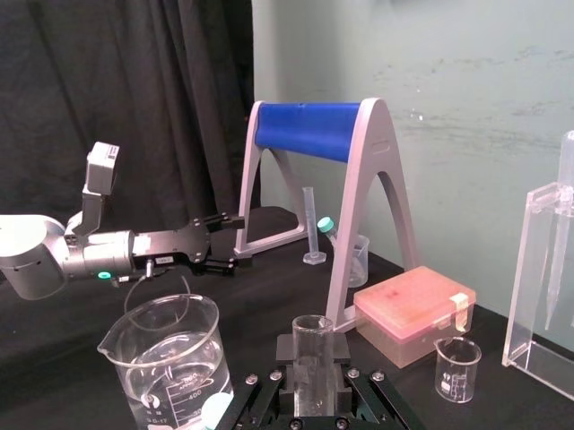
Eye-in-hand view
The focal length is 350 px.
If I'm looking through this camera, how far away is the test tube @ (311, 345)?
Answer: 0.149 m.
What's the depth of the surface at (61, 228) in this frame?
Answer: 0.456 m.
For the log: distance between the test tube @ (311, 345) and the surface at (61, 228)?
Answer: 0.436 m.
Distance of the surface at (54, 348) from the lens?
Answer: 0.473 m.
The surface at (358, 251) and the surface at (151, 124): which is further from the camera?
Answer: The surface at (151, 124).
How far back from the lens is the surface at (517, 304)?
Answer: 0.341 m.
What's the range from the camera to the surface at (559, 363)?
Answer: 0.356 m.
